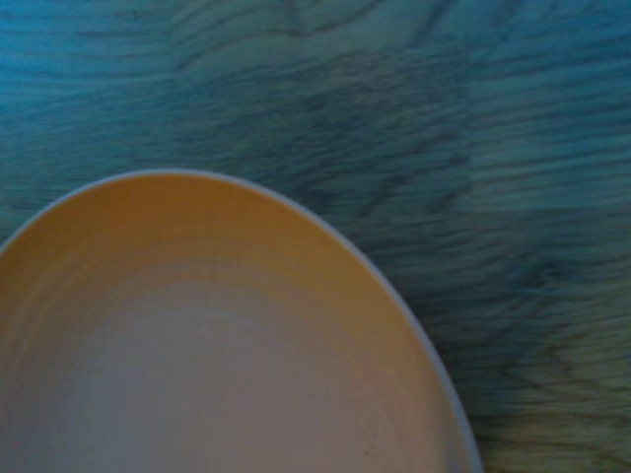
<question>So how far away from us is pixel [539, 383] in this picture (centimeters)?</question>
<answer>~17.1 cm</answer>
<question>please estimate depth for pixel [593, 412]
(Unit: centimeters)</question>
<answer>~16.5 cm</answer>
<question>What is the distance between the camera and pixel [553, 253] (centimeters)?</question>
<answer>~17.0 cm</answer>
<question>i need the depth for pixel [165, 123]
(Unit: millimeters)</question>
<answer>~221 mm</answer>
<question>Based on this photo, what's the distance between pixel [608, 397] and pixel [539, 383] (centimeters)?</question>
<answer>~1.8 cm</answer>
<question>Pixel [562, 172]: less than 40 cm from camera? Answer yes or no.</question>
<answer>yes</answer>
